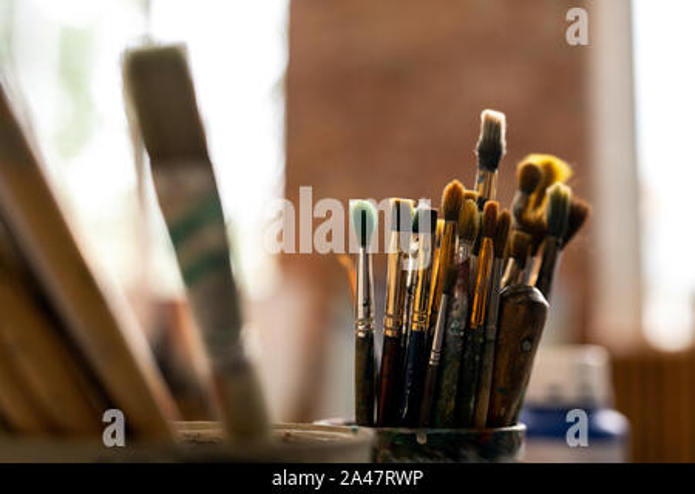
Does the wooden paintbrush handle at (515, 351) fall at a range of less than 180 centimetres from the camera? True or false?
true

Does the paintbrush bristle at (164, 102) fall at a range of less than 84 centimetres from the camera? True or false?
true

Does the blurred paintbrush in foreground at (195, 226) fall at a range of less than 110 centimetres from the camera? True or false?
true

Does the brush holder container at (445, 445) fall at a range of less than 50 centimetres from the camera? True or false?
false

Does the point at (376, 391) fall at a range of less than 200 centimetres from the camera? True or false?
true

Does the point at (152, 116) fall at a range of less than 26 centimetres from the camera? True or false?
false

